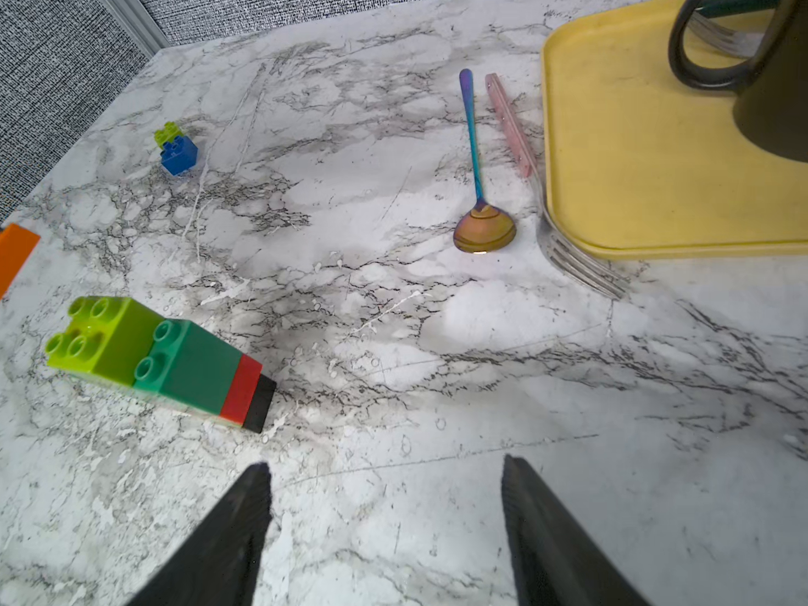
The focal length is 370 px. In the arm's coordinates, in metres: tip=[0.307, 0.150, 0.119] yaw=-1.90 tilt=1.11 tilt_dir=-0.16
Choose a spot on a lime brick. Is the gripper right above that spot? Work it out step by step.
Lime brick: pixel (105, 340)
Going straight down, the gripper lands at: (458, 521)
Gap right in the image ≈ -0.120 m
Gap up in the image ≈ 0.054 m
Image right, in the arm's axes = (cos(yaw), sin(yaw)) = (cos(-1.90), sin(-1.90)) = (-0.323, -0.946)
Image up, in the arm's axes = (-sin(yaw), cos(yaw)) = (0.946, -0.323)
Move = gap right · image right + gap up · image up = -0.120 · (-0.323, -0.946) + 0.054 · (0.946, -0.323) = (0.090, 0.096) m
New position = tip + move = (0.307, 0.150) + (0.090, 0.096) = (0.397, 0.246) m
Distance to move = √(0.090² + 0.096²) = 0.132 m
Lined up (within 0.02 m)? 0.132 ≥ 0.02, so no
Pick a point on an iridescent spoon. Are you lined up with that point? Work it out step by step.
Iridescent spoon: pixel (485, 230)
Going straight down, the gripper lands at: (458, 521)
Gap right in the image ≈ 0.038 m
Gap up in the image ≈ 0.146 m
Image right, in the arm's axes = (cos(yaw), sin(yaw)) = (cos(-1.90), sin(-1.90)) = (-0.323, -0.946)
Image up, in the arm's axes = (-sin(yaw), cos(yaw)) = (0.946, -0.323)
Move = gap right · image right + gap up · image up = 0.038 · (-0.323, -0.946) + 0.146 · (0.946, -0.323) = (0.126, -0.083) m
New position = tip + move = (0.307, 0.150) + (0.126, -0.083) = (0.433, 0.067) m
Distance to move = √(0.126² + (-0.083)²) = 0.151 m
Lined up (within 0.02 m)? 0.151 ≥ 0.02, so no
